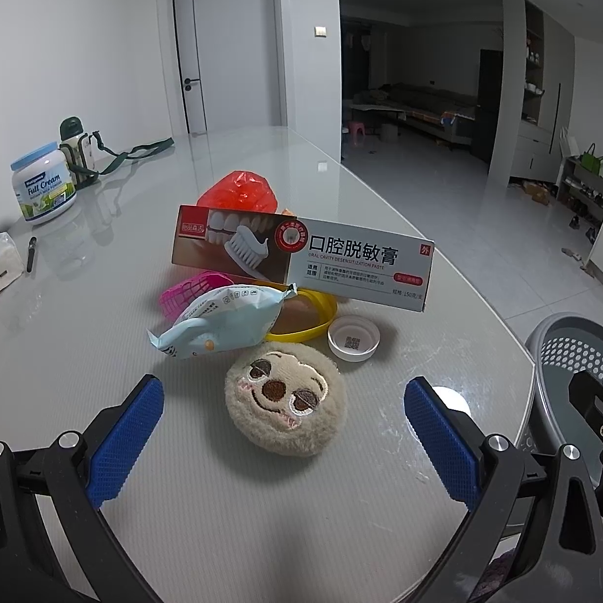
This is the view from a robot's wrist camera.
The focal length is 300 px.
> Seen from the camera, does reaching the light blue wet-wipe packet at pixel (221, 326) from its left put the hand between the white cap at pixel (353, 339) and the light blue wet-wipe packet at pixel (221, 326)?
no
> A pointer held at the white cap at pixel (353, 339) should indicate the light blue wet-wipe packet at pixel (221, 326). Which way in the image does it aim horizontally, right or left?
left
